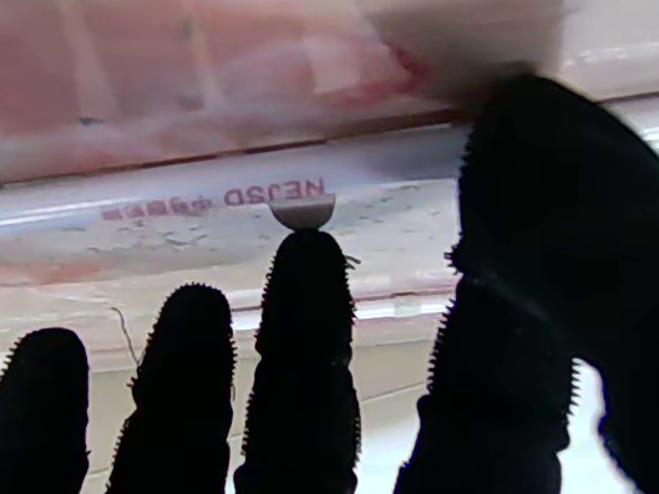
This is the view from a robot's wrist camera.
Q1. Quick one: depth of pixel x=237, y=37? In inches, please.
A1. 3 inches

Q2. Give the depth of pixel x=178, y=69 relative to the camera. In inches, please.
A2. 3 inches

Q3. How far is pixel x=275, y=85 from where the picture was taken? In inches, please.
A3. 3 inches

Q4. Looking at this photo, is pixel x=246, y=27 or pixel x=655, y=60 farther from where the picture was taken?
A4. Pixel x=655, y=60

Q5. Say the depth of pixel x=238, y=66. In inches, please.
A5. 3 inches

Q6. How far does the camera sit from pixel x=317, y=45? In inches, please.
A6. 3 inches

